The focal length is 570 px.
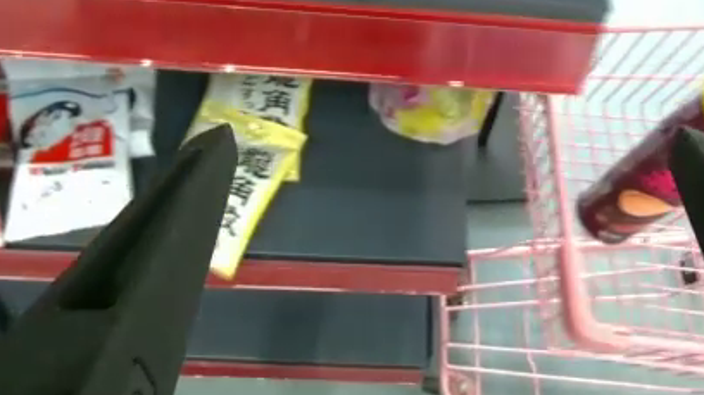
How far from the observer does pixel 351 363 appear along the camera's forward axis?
0.986 m

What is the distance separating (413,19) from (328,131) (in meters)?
0.449

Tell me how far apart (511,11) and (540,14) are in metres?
0.015

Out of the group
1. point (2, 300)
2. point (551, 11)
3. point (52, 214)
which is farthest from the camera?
point (2, 300)

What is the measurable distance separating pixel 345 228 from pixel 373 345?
0.397 meters

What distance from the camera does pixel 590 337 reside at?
0.408m

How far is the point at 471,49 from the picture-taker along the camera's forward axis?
0.911ft

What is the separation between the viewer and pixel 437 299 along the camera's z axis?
1.019m

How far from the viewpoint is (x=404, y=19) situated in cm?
26.8

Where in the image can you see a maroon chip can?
(660,168)

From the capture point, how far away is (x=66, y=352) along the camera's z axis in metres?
0.071

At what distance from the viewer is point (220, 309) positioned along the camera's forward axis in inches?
40.12

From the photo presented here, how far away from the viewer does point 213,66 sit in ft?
0.959

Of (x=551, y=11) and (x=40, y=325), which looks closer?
(x=40, y=325)

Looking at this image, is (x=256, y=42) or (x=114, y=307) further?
(x=256, y=42)

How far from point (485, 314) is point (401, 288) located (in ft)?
1.625

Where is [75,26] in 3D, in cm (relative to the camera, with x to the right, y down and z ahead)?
(-13.2, -8.2, 28.2)

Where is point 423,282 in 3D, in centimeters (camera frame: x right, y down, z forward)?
(8.6, 10.0, 66.6)
